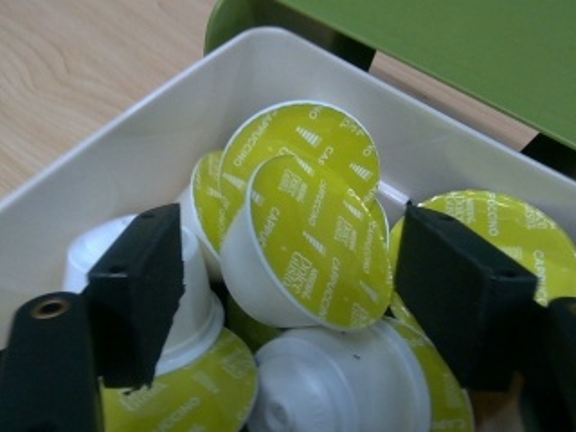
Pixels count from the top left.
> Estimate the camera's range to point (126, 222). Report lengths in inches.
About 4.4 inches from the camera.
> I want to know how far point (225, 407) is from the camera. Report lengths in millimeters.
Around 96 millimeters.
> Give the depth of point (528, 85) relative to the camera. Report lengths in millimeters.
Close to 120 millimeters.
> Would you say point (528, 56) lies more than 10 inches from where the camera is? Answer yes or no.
No.
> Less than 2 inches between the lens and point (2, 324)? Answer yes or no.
No.
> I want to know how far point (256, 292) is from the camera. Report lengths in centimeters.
Around 10.2 centimeters.
